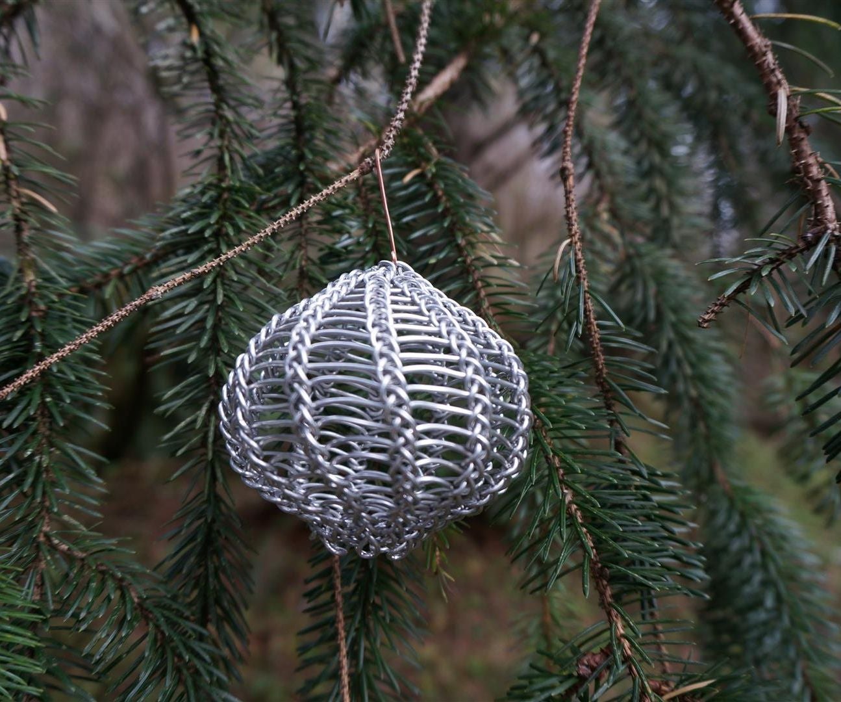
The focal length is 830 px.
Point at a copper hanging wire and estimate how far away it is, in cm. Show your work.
Location: (385, 206)
Endpoints: (376, 150), (395, 262)
Size in pixels = sqrt((395 - 376)**2 + (262 - 150)**2) = 114 px
True size ~ 2.8 cm
Distance = focal length * true size / size in pixels = 830 * 2.8 / 114 = 20.4 cm
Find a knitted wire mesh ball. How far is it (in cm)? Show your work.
Location: (376, 411)
Endpoints: (222, 418), (527, 405)
Size in pixels = sqrt((527 - 222)**2 + (418 - 405)**2) = 305 px
True size ~ 6.6 cm
Distance = focal length * true size / size in pixels = 830 * 6.6 / 305 = 18.0 cm
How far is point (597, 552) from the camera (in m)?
0.207
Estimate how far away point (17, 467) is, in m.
0.209
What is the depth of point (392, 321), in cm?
17.7
